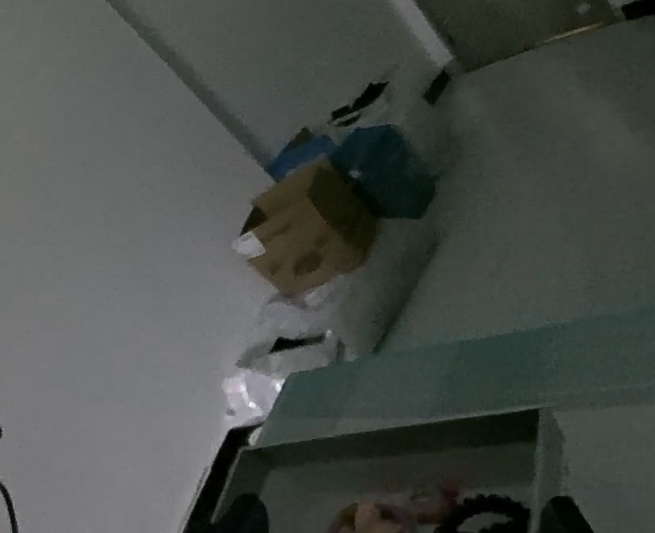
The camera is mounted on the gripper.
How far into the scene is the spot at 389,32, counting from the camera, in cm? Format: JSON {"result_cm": 200.9}
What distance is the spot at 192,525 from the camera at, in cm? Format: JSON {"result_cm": 94.7}
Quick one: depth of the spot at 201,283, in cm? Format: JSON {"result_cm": 114.7}
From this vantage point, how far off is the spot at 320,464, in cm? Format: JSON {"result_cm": 24.0}
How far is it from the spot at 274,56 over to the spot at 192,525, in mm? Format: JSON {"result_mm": 1370}
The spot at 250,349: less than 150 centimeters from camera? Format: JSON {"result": true}
